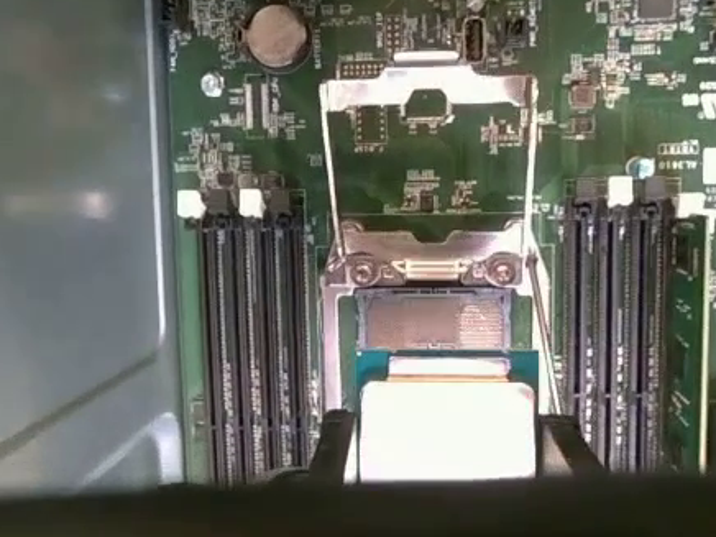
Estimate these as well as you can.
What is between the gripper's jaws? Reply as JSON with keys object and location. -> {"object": "processor with a shiny metal lid", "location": "between the gripper's jaws"}
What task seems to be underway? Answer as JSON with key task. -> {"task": "placing a processor into or removing it from a motherboard socket"}
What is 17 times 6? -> 102
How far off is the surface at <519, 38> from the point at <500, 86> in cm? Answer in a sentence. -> My estimate is 1.6 cm.
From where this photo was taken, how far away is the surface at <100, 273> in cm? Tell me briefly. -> Around 19.0 cm.
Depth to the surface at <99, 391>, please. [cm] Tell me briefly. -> Around 18.9 cm.
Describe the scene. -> A camera looks down on a green circuit board with an open metal socket frame in the middle and banks of dark memory slots on both sides. A dark gripper at the bottom holds a chip with a bright metal lid over the socket. A round coin battery is near the top left, and a smooth grey surface lies to the left of the board.
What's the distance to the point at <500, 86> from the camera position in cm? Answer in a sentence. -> The depth is 20.6 cm.
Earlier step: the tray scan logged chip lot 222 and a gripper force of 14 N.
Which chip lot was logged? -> Lot 222
